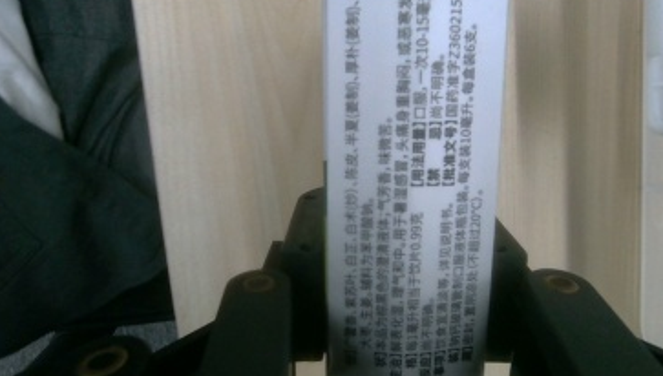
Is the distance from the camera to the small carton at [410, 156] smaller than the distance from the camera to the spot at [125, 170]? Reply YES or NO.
YES
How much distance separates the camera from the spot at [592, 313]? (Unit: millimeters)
64 millimeters
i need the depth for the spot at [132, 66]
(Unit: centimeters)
26.9 centimeters
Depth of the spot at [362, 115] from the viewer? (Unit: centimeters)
6.3 centimeters
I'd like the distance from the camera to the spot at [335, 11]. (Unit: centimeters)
6.0 centimeters
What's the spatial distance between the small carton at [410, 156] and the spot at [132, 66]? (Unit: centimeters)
26.2 centimeters
